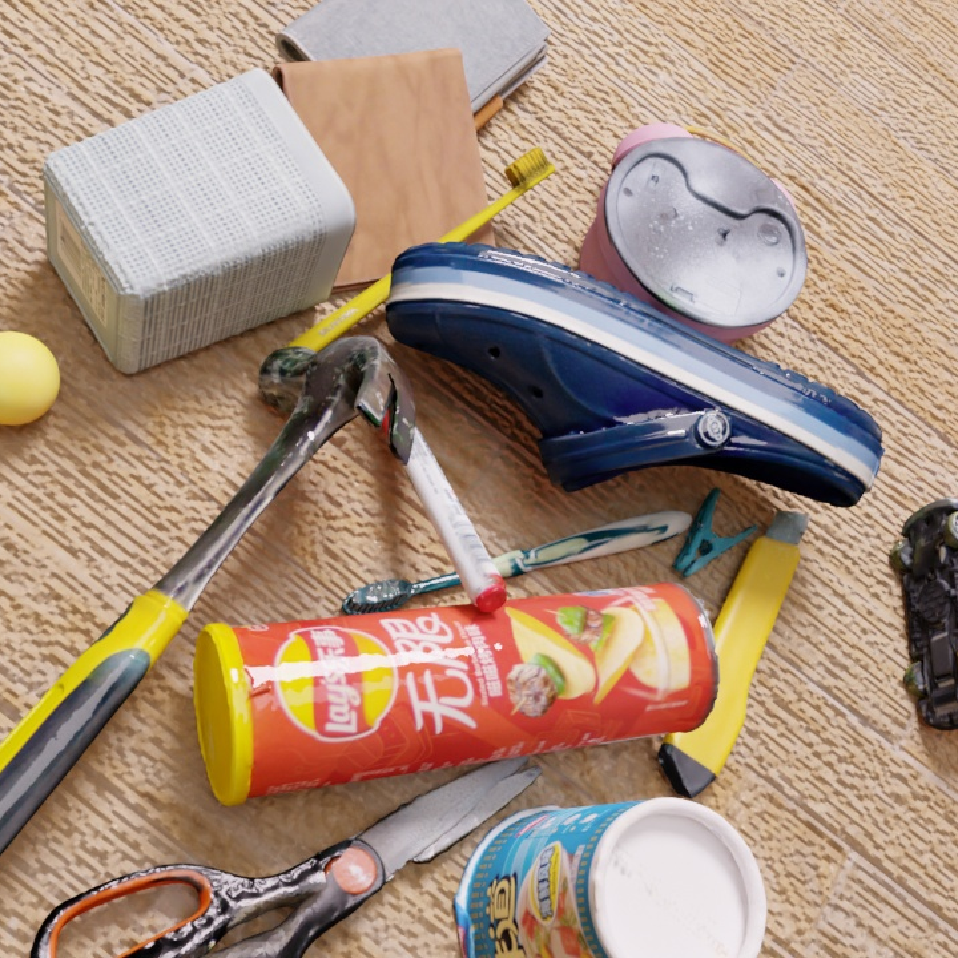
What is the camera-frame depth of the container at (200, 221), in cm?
55.6
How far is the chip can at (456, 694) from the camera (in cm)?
51.7
